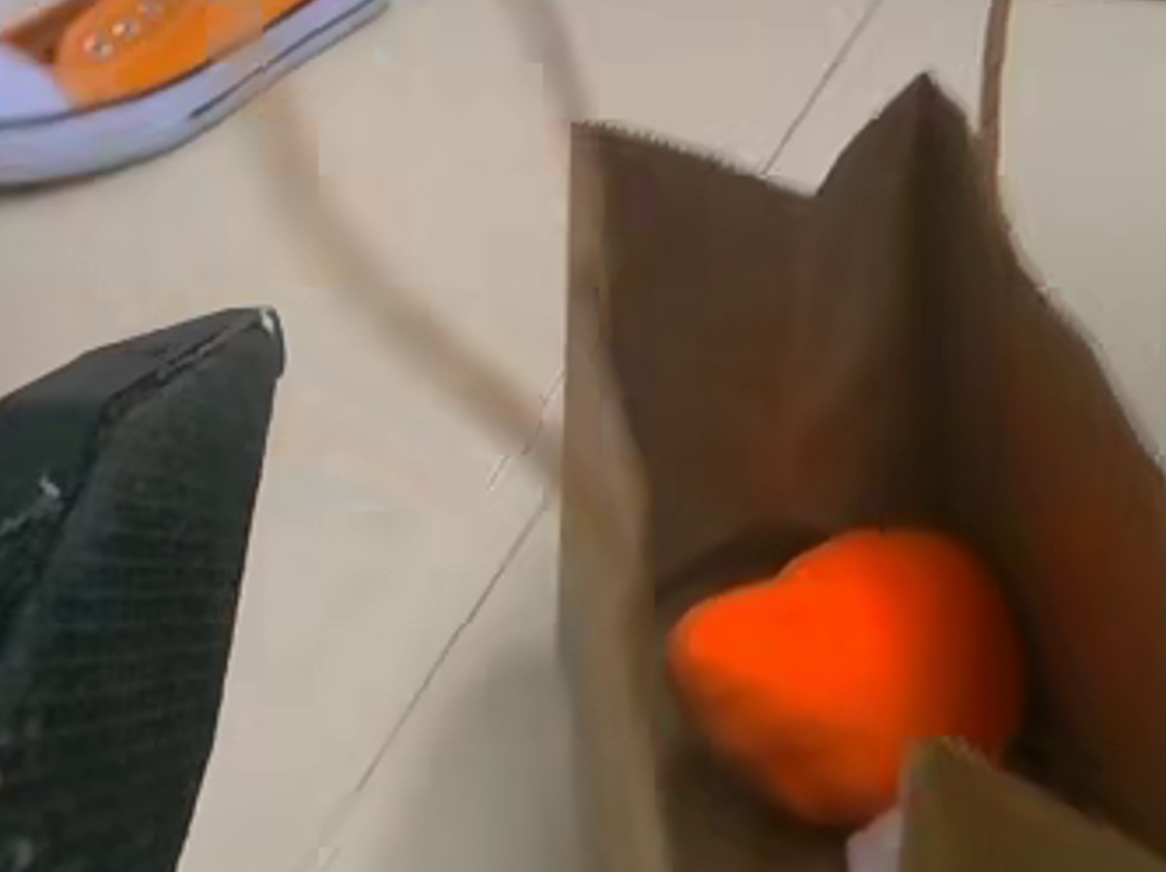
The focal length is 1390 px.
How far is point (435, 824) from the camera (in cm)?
31.7
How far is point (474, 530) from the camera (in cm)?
39.6
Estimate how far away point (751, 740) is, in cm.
27.0
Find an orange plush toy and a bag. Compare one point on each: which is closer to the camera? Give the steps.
Orange plush toy: pixel (877, 649), depth ≈ 26.6 cm
Bag: pixel (800, 369), depth ≈ 29.4 cm
Comparison: 26.6 < 29.4
Closer: orange plush toy
